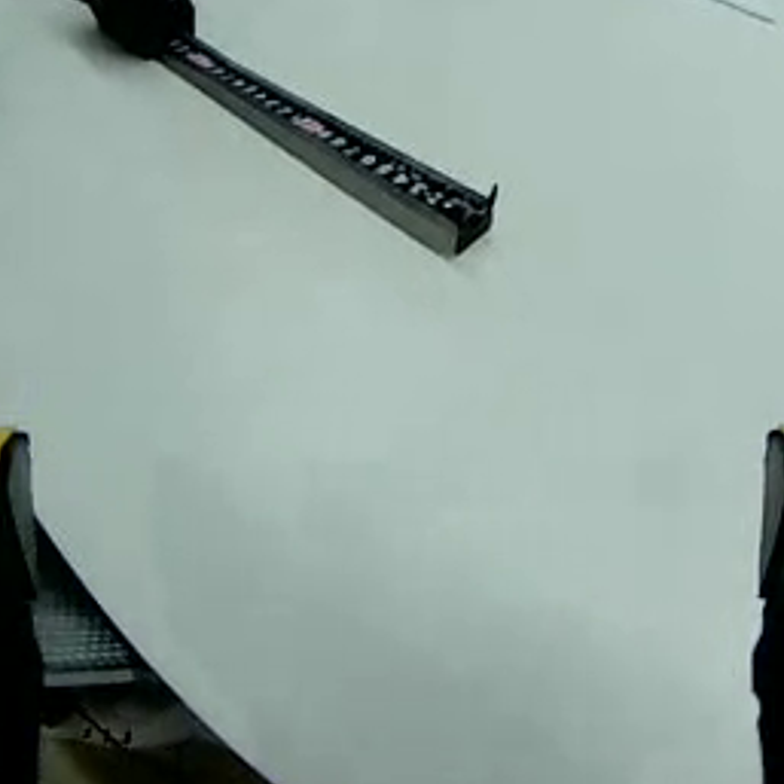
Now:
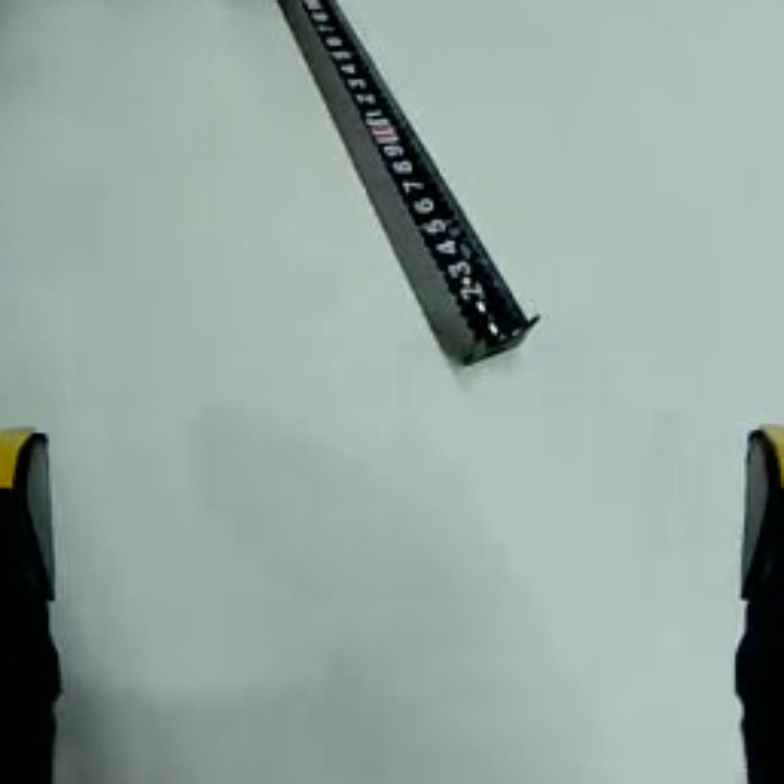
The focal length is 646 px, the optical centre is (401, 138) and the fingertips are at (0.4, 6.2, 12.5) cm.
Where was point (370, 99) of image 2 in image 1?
[288, 109]
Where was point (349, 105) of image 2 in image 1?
[272, 120]
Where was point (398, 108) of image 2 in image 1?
[313, 107]
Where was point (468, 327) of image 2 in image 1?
[450, 223]
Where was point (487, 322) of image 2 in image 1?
[462, 213]
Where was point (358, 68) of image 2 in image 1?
[268, 93]
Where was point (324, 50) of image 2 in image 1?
[232, 92]
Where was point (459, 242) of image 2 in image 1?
[408, 173]
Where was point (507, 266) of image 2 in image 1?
[450, 185]
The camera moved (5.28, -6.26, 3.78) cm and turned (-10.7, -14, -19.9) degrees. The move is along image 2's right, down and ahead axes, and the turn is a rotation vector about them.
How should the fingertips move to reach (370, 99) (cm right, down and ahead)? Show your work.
Same point in image 1: (288, 109)
Lens distortion: small
Corrected for the turn = (288, 109) rotated by (10.7, 14, 19.9) degrees = (482, -22)
Parallax in y = -22 - 99 = -121 px
Pixels from centre = -22 - 138 = -160 px
Depth = (focal length × move down - pixels from centre × move ahead) / parallax = (646 × (-6.26) - (-160) × 3.78) / (-121) = (-4043.96 - (-604.8)) / (-121) = -3439.16 / (-121) = 28.4 cm
Right of the camera = (x - centre x) × depth / focal length = (370 - 401) × 28.4 / 646 = -1.4 cm
Down from the camera = (y - centre y) × depth / focal length = (99 - 138) × 28.4 / 646 = -1.7 cm
Offset = (right, down, depth) - fingertips = (-1.4, -1.7, 28.4) - (0.4, 6.2, 12.5) = (-1.8, -7.9, 15.9) cm
Between the fingers? no
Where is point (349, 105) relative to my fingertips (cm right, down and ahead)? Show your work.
Same point in image 1: (272, 120)
Lens distortion: small
Corrected for the turn = (272, 120) rotated by (10.7, 14, 19.9) degrees = (463, -16)
Parallax in y = -16 - 105 = -121 px
Pixels from centre = -16 - 138 = -154 px
Depth = (focal length × move down - pixels from centre × move ahead) / parallax = (646 × (-6.26) - (-154) × 3.78) / (-121) = (-4043.96 - (-582.12)) / (-121) = -3461.84 / (-121) = 28.6 cm
Right of the camera = (x - centre x) × depth / focal length = (349 - 401) × 28.6 / 646 = -2.3 cm
Down from the camera = (y - centre y) × depth / focal length = (105 - 138) × 28.6 / 646 = -1.5 cm
Offset = (right, down, depth) - fingertips = (-2.3, -1.5, 28.6) - (0.4, 6.2, 12.5) = (-2.7, -7.7, 16.1) cm
Between the fingers? no
